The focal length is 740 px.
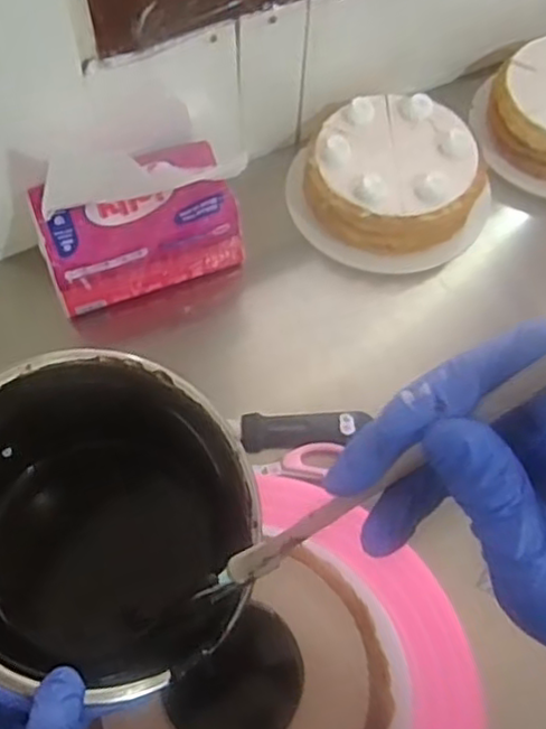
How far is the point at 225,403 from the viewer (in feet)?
2.290

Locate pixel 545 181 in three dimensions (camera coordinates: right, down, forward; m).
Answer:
(0.281, -0.184, 0.826)

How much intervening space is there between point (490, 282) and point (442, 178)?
0.386 feet

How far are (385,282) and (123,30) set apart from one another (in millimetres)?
345

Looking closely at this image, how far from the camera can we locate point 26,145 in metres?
0.690

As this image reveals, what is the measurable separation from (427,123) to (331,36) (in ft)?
0.429

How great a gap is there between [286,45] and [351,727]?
0.622 m

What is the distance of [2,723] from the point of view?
0.935 ft

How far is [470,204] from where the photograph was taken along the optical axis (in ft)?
2.528

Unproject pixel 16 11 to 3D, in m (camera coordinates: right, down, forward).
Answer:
(-0.209, -0.277, 0.611)

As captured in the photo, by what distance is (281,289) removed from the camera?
0.779m

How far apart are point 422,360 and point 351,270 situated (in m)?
0.137

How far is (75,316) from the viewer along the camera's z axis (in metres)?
0.742

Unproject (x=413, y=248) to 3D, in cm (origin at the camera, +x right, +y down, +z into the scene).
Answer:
(13.7, -11.0, 77.1)

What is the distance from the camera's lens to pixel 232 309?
2.518 ft

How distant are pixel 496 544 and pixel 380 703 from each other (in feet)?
0.796

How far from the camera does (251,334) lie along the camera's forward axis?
0.750m

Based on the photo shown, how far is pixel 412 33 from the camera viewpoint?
2.724 ft
